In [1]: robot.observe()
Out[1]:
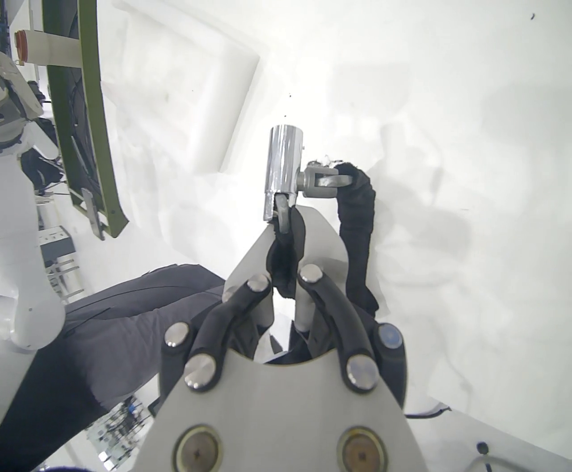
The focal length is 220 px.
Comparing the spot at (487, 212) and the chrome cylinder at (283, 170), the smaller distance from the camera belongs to the chrome cylinder at (283, 170).
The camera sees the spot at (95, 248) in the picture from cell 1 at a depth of 324.2 cm.
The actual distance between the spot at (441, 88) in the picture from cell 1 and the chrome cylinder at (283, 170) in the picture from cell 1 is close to 15.6 cm.
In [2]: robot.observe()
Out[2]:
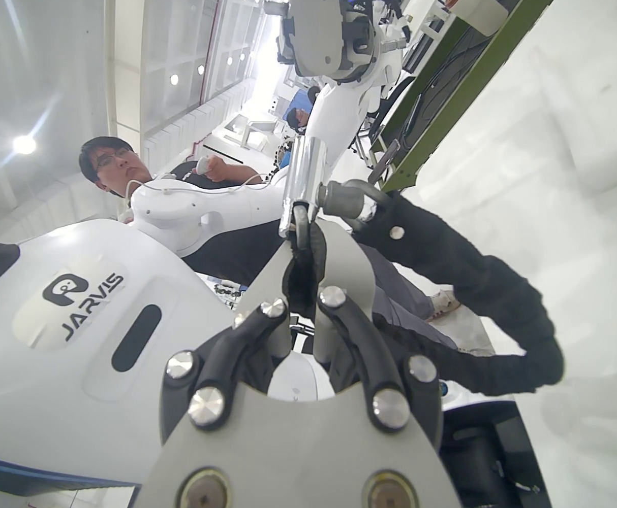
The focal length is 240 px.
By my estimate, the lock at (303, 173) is 11.8 cm from the camera.
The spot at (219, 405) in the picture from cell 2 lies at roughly 5.7 cm from the camera.
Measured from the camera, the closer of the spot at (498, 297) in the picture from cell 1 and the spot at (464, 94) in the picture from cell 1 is the spot at (464, 94) in the picture from cell 1.
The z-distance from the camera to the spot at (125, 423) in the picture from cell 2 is 21.1 cm.
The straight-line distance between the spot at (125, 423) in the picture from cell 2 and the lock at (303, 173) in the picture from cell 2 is 27.2 cm.
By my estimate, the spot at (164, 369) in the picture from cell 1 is 6.2 cm from the camera.
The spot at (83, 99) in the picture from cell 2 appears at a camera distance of 330.3 cm.
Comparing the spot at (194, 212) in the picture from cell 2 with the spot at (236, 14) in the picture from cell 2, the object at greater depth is the spot at (236, 14) in the picture from cell 2.
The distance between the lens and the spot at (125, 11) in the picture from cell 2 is 310.8 cm.
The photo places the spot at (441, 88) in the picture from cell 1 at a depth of 16.3 cm.
